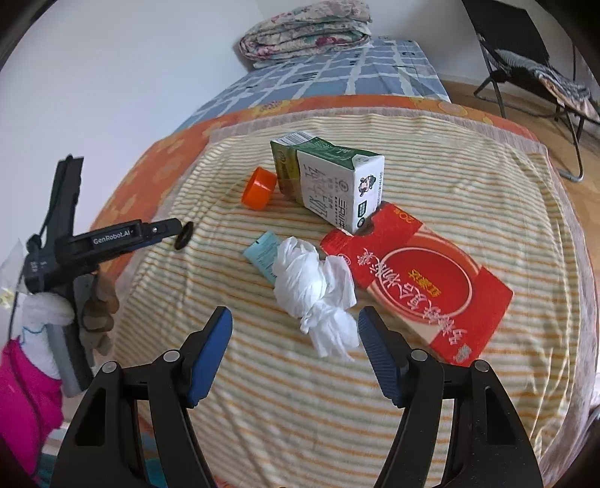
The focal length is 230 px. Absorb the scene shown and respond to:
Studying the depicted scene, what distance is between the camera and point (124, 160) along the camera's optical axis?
63.1cm

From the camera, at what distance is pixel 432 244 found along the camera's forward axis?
0.489ft

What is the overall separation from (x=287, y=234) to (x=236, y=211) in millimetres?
80

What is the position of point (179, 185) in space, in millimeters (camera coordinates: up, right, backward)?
(114, -208, -367)

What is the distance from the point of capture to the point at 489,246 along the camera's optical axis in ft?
0.501

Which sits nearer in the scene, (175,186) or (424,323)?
(424,323)

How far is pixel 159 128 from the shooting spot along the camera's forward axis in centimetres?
72.5

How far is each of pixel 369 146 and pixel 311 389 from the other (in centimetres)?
26.9

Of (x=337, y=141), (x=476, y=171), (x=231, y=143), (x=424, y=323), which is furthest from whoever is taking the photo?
(x=231, y=143)

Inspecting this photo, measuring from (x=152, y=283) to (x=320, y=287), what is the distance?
221 mm

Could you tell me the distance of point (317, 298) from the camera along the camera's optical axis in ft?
0.475

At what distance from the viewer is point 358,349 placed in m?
0.152

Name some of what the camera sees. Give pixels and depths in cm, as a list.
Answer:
- flat red carton (424,278): 14.0 cm
- crumpled white tissue (313,289): 14.4 cm
- green-and-white milk carton (330,176): 16.5 cm
- teal packet (263,252): 21.6 cm
- orange cap (258,188): 22.2 cm

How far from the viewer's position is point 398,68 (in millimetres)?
497

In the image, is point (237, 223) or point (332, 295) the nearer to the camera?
point (332, 295)

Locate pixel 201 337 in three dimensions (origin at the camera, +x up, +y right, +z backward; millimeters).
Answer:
(-35, -37, -82)

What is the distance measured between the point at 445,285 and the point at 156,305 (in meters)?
0.284

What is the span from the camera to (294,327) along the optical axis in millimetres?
174
